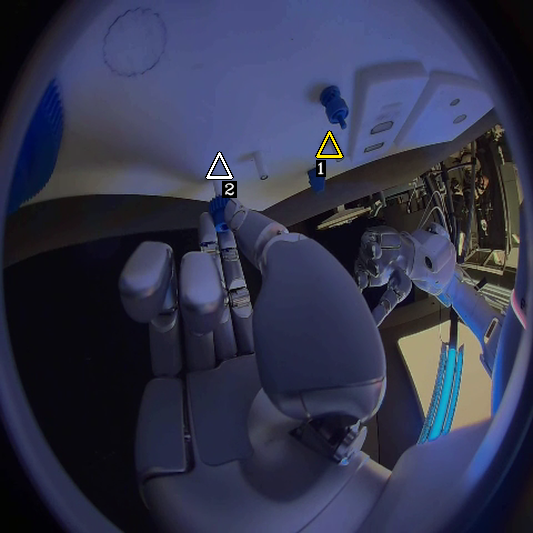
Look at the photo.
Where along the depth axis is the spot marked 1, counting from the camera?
about 12.3 cm
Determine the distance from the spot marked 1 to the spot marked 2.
about 10.8 cm
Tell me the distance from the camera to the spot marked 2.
about 11.0 cm
